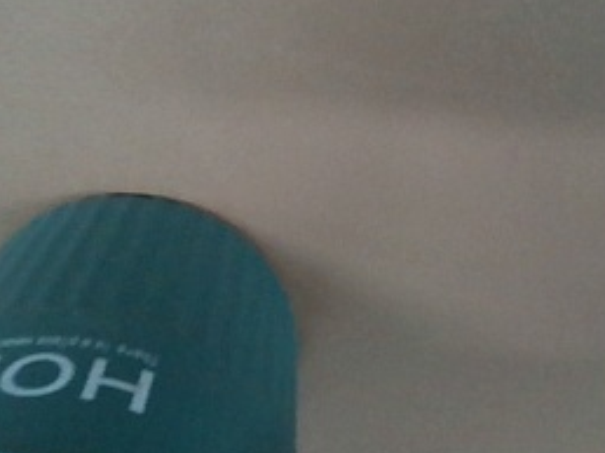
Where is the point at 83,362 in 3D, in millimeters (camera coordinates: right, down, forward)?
(-33, 21, 141)

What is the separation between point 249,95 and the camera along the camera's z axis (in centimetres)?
19.0

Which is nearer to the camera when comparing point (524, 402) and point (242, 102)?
point (242, 102)

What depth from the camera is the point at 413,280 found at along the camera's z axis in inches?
8.17

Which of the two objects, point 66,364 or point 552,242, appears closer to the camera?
point 66,364

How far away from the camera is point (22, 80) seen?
0.190m

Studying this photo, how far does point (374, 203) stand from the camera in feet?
0.655

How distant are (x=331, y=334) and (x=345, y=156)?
45 millimetres

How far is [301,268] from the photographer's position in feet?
0.679

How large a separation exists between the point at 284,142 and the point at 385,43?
30 millimetres

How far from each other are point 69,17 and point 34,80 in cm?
1.5

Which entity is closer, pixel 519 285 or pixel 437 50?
pixel 437 50

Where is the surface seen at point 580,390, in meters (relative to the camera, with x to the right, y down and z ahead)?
(0.069, 0.041, 0.220)

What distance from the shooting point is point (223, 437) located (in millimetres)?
142

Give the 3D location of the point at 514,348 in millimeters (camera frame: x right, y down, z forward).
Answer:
(51, 29, 215)

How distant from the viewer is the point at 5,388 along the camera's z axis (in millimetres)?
134

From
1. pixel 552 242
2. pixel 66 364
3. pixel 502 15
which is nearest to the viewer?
pixel 66 364

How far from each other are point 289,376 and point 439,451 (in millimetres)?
59

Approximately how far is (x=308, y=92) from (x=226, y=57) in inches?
0.71

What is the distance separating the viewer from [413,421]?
0.224 meters

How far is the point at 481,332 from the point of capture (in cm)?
21.3

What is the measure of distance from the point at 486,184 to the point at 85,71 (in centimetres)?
8.7

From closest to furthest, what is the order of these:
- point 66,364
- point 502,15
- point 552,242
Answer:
1. point 66,364
2. point 502,15
3. point 552,242
